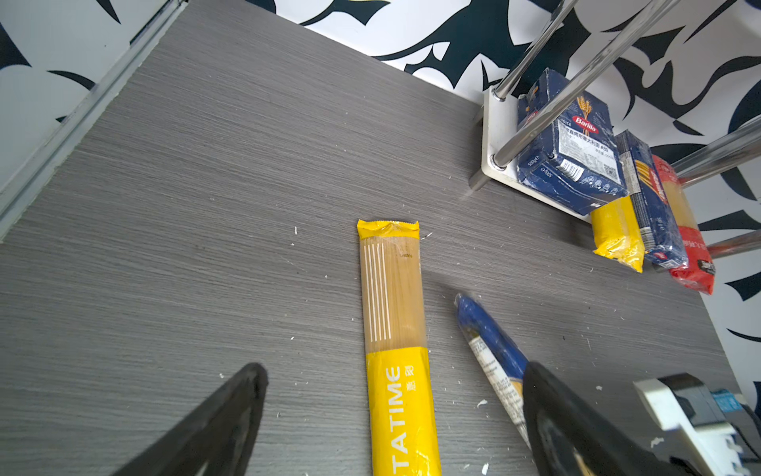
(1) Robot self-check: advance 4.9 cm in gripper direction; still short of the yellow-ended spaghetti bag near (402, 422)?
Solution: yes
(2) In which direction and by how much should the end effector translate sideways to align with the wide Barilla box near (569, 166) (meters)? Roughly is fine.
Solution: right 0.25 m
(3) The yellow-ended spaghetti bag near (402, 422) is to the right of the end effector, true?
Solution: yes
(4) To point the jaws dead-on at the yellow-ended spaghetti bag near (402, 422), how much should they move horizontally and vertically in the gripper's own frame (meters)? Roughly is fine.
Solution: right 0.01 m, down 0.19 m
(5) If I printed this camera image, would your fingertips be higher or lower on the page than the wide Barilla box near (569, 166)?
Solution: lower
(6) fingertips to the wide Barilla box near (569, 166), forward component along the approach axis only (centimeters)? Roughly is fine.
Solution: 30 cm
